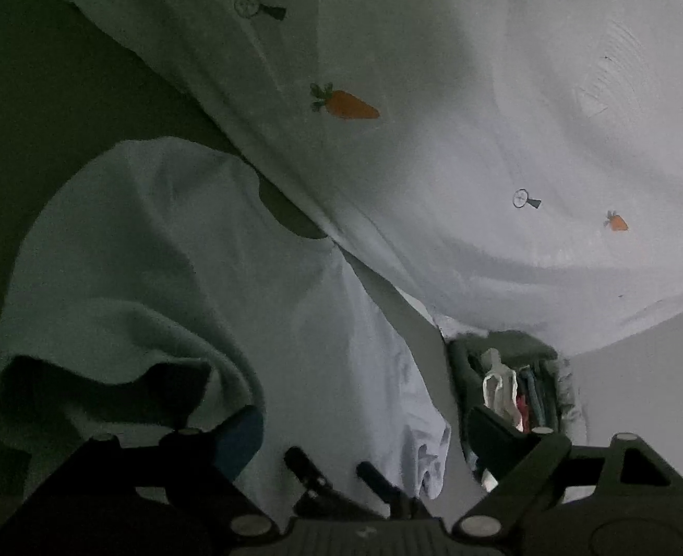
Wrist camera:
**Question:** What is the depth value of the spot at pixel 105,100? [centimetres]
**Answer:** around 31.7 cm

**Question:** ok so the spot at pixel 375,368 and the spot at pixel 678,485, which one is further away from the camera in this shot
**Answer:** the spot at pixel 375,368

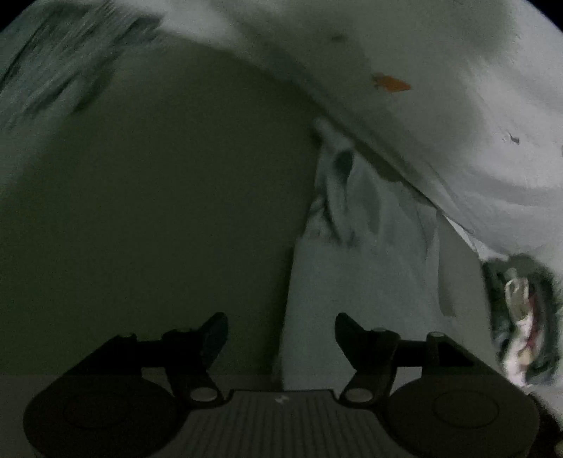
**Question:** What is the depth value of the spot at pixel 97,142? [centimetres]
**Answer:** around 17.6 cm

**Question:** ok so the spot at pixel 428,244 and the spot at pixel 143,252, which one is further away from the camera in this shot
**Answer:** the spot at pixel 428,244

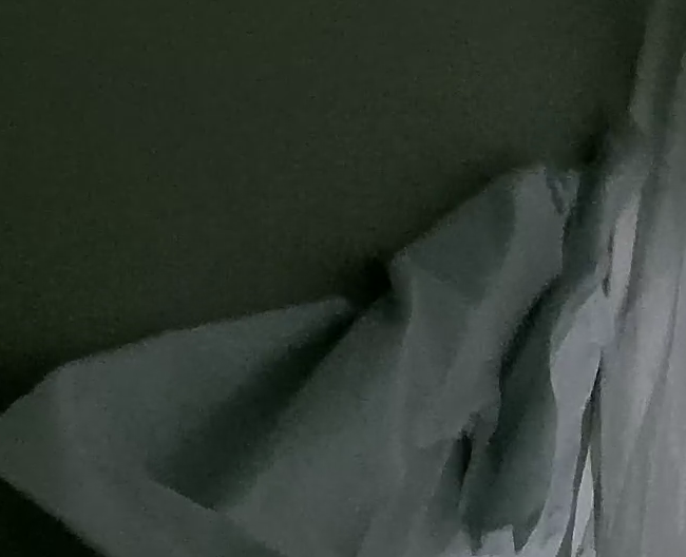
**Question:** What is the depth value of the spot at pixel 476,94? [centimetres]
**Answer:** around 39.1 cm

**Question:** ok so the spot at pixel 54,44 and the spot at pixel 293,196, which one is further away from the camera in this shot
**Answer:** the spot at pixel 293,196

